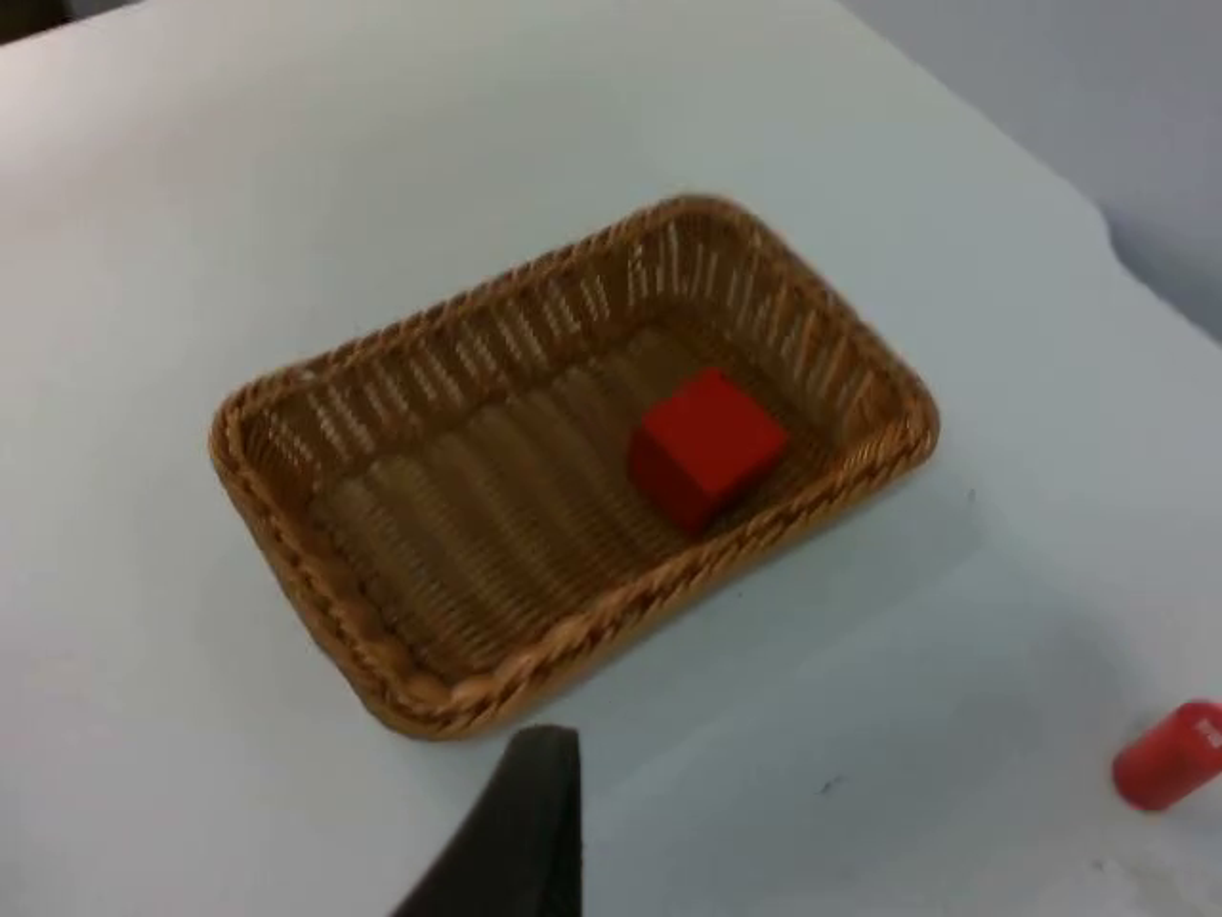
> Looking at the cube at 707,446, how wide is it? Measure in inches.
2.6in wide.
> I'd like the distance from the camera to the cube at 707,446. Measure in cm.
About 51.3cm.
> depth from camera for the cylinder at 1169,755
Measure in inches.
Looks like 18.4in.
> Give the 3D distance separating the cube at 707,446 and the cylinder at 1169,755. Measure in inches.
They're about 8.8in apart.
